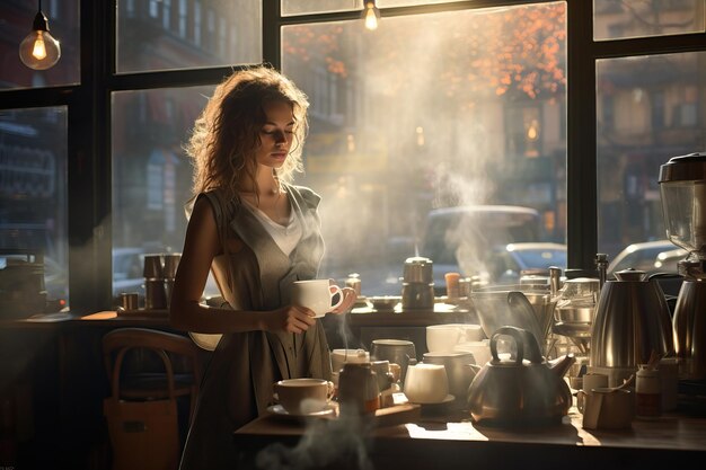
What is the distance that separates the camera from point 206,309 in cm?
237

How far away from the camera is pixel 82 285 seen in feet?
16.1

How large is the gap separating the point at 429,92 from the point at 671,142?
4.54 ft

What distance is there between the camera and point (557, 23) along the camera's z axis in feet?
14.3

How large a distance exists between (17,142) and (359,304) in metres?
2.40

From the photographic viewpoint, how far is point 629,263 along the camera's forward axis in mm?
4293

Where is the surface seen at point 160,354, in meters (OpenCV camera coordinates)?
(-0.87, 0.54, 3.79)

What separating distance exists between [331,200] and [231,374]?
2.56 m

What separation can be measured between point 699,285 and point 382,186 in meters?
3.06

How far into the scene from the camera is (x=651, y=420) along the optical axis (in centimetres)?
191

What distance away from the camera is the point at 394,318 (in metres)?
4.04

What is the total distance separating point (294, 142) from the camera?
2.86m

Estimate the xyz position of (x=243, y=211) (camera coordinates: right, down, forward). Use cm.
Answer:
(-32, -7, 246)

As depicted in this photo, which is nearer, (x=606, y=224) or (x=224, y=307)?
(x=224, y=307)

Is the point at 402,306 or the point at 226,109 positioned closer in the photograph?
the point at 226,109

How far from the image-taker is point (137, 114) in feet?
16.3

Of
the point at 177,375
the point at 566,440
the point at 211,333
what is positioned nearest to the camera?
the point at 566,440

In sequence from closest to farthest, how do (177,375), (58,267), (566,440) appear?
(566,440)
(177,375)
(58,267)

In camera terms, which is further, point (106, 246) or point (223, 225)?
point (106, 246)

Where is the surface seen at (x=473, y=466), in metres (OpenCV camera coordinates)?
(0.24, 0.47, 1.68)

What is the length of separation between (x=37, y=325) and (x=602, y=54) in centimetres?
328

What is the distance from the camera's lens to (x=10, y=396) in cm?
457

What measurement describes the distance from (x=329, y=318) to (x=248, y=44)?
1718 mm
